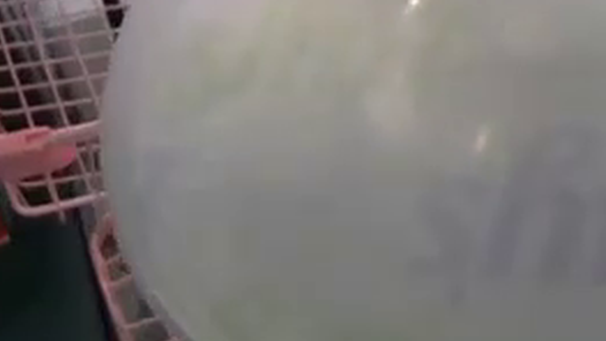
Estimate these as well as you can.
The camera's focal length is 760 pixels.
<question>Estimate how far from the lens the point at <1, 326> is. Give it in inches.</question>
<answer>about 39.2 in</answer>
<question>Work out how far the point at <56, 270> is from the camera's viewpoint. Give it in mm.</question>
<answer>about 1030 mm</answer>
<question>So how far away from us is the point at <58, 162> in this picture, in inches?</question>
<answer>about 17.4 in</answer>
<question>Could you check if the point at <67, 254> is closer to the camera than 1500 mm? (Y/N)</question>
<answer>Y</answer>
